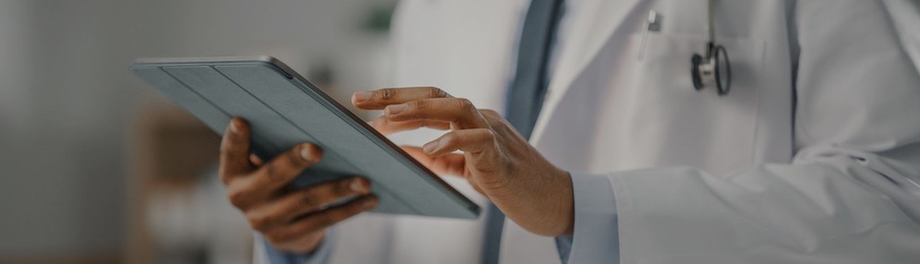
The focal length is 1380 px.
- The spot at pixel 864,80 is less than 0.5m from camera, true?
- No
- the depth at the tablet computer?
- Roughly 0.920m.
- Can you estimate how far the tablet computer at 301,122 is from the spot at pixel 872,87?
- Around 0.412m, point to point.
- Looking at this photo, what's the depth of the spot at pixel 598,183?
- Looks like 0.978m.
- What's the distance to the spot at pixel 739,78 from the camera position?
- I'd estimate 1.072m.
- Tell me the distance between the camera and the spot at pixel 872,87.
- I'd say 0.995m.
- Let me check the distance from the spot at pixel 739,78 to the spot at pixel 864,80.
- Estimated: 0.105m.
